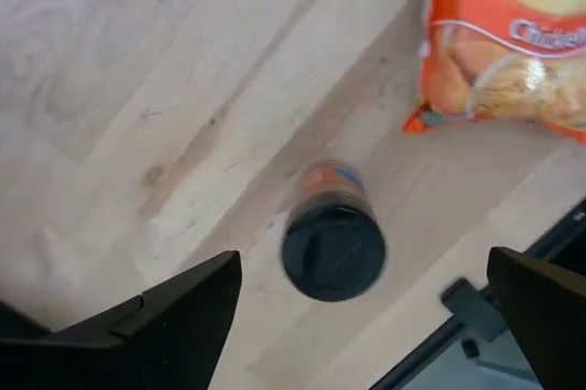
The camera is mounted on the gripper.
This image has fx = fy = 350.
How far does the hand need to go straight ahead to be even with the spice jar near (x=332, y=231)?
Approx. 1.2 inches.
